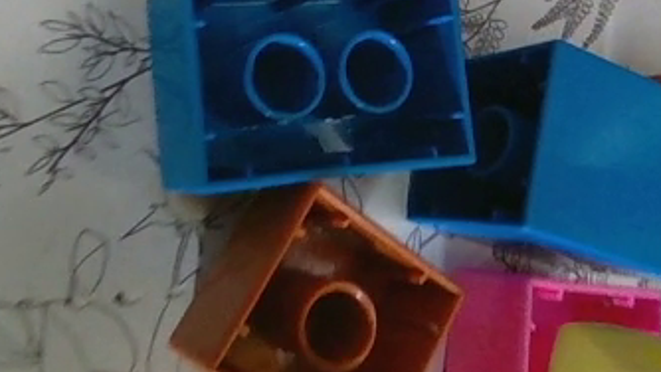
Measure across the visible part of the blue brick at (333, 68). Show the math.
Physical span ≈ 5.0 cm
Edge pixels: (155, 87), (462, 55)
Span in pixels = √((462 - 155)² + (87 - 55)²) = 309 px
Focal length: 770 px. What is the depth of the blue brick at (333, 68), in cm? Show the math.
Distance from the camera = focal length × physical span / span in pixels = 770 × 5.0 / 309 = 12.5 cm
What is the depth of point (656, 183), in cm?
12.7
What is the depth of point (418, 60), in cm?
12.9
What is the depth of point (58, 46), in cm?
12.6
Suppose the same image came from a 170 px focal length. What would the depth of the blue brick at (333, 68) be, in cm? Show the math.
Distance from the camera = focal length × physical span / span in pixels = 170 × 5.0 / 309 = 2.8 cm
